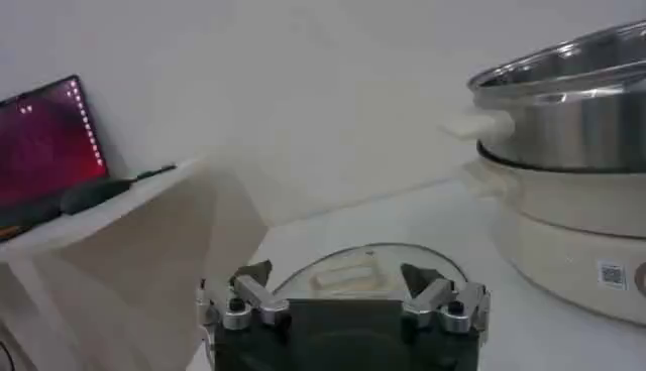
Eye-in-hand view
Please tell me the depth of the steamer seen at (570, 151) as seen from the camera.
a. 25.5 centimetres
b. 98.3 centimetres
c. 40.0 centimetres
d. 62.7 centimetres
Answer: a.
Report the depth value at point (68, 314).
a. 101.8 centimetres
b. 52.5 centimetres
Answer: a.
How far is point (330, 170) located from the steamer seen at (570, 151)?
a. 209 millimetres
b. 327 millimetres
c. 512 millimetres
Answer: c.
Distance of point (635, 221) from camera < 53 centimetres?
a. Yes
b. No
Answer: a.
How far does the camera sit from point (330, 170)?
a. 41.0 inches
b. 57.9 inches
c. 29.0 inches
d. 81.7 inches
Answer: c.
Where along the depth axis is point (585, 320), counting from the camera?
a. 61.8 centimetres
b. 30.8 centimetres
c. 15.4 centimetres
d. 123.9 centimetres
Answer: b.
